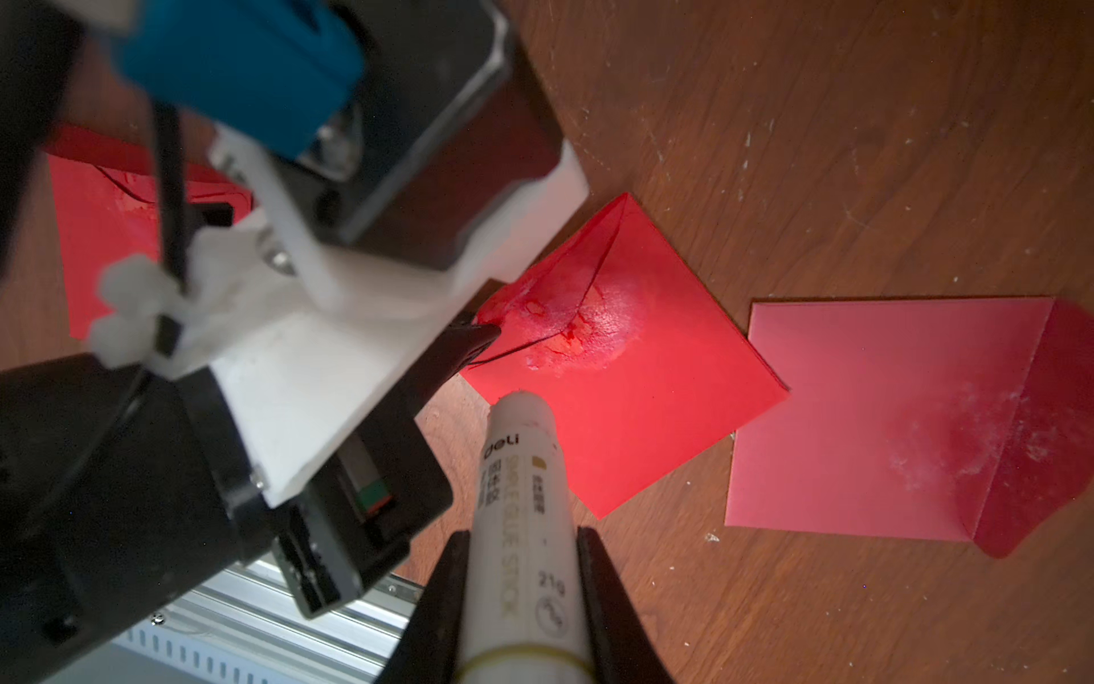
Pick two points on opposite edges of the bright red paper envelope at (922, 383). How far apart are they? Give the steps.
Real span ≈ 12.1 cm
Opposite edges: (904, 537), (932, 300)
Span in the image = √((932 - 904)² + (537 - 300)²) = 239 px
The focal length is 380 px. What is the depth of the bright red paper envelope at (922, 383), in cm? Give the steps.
Distance = focal length × real span / span in the image = 380 × 12.1 / 239 = 19.2 cm
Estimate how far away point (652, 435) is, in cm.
21.4
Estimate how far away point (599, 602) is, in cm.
6.2
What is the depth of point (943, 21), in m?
0.15
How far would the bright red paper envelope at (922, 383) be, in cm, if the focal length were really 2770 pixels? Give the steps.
Distance = focal length × real span / span in the image = 2770 × 12.1 / 239 = 140.2 cm
